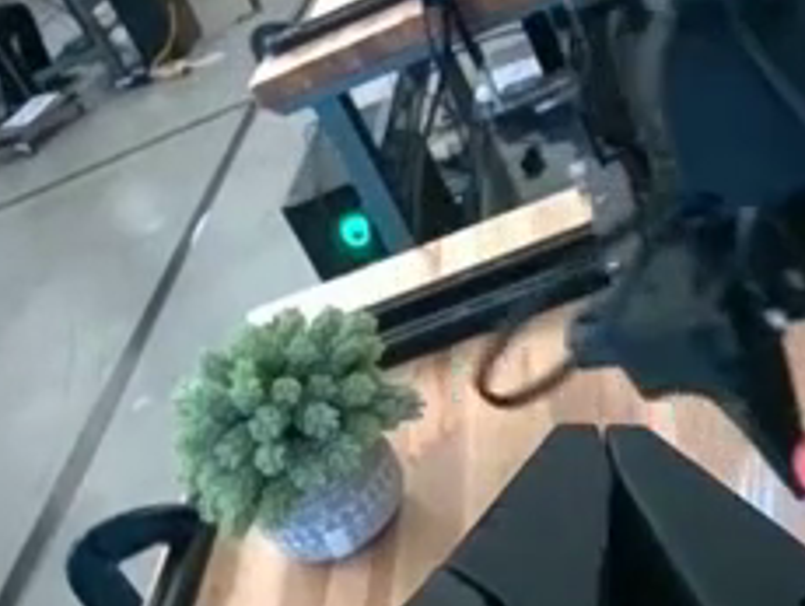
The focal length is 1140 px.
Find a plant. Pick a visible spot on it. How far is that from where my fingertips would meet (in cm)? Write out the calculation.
Where the fingertips would meet: at (620, 484), depth: about 11.0 cm
Plant: at (285, 404), depth: about 61.4 cm
Forward = object depth - fingertip depth = 61.4 - 11.0 = 50.4 cm
Right of the fingertips: about -13.5 cm
Down from the fingertips: about 4.5 cm
Total distance = sqrt(forward^2 + right^2 + down^2) = sqrt(50.4^2 + (-13.5)^2 + 4.5^2) = 52.4 cm
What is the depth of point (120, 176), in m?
4.193
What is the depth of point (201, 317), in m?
2.911
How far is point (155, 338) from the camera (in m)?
2.917
